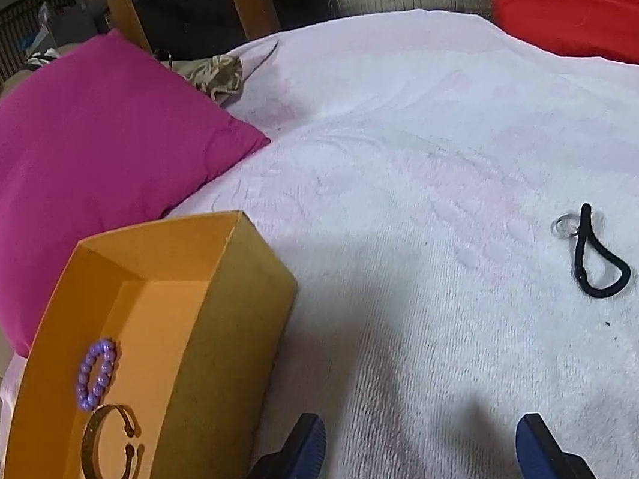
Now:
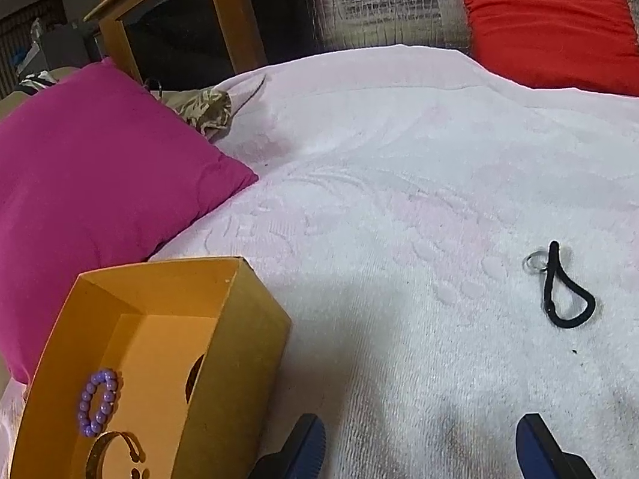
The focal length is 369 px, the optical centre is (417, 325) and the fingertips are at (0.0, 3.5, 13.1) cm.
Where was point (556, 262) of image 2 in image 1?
[588, 227]
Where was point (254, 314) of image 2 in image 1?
[254, 276]
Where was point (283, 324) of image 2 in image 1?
[288, 287]
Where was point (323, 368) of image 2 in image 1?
[331, 336]
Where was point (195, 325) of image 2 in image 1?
[194, 290]
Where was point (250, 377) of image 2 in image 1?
[249, 346]
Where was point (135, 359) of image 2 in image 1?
[134, 328]
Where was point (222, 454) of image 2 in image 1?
[217, 431]
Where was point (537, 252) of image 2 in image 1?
[567, 216]
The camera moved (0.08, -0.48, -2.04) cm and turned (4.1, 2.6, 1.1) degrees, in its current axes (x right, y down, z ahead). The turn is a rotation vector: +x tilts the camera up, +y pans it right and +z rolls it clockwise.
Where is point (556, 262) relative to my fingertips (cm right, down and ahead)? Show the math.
Same point in image 1: (588, 227)
Lens distortion: too large to triangulate
Estimated depth ≈ 23.4 cm
Right of the camera ≈ 9.4 cm
Down from the camera ≈ -4.2 cm
Offset = (right, down, depth) − fingertips = (9.4, -4.2, 23.4) − (0.0, 3.5, 13.1) = (9.4, -7.7, 10.3) cm
Between the fingers? no
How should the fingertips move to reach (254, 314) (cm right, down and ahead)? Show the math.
Same point in image 1: (254, 276)
Lens distortion: large, but it has little effect on this depth
With the camera's turn undone = (254, 276) rotated by (-4.1, -2.6, -1.1) degrees = (234, 305)
Parallax in x = 234 − 254 = -20 px
Pixels from centre = 234 − 417 = -183 px
Depth = (focal length × move right − pixels from centre × move ahead) ÷ parallax = (369 × 0.08 − (-183) × (-2.04)) ÷ (-20) = (29.52 − 373.32) ÷ (-20) = -343.8 ÷ (-20) = 17.2 cm
Right of the camera ≈ -8.2 cm
Down from the camera ≈ -0.6 cm
Offset = (right, down, depth) − fingertips = (-8.2, -0.6, 17.2) − (0.0, 3.5, 13.1) = (-8.2, -4.1, 4.1) cm
Between the fingers? no
